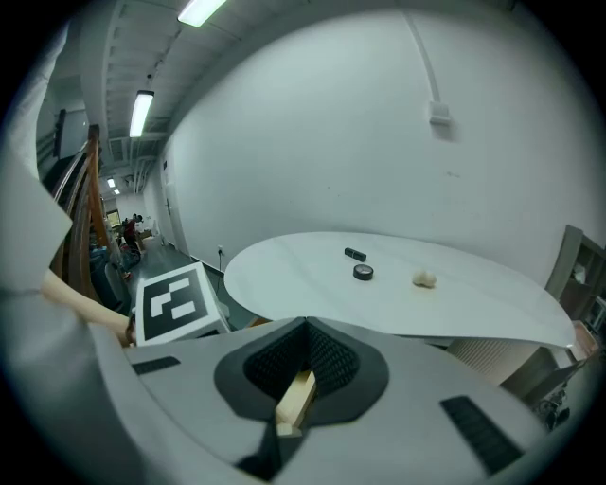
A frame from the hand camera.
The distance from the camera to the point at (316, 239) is 60.6 cm.
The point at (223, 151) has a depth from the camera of 99.5 cm.
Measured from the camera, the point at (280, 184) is 82.8 cm away.
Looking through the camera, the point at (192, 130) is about 117.0 cm away.
